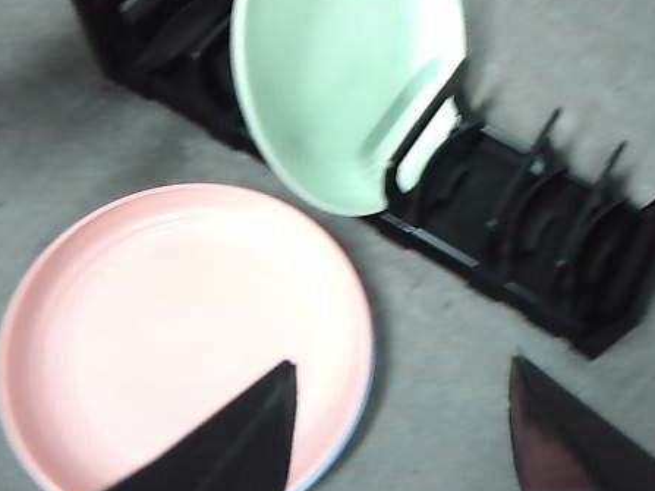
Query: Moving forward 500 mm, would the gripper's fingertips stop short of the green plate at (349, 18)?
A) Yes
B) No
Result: B) No
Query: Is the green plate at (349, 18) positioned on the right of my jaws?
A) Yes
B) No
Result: B) No
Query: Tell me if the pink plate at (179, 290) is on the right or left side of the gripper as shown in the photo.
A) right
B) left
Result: B) left
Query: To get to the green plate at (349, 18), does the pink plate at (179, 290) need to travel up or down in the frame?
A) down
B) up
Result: B) up
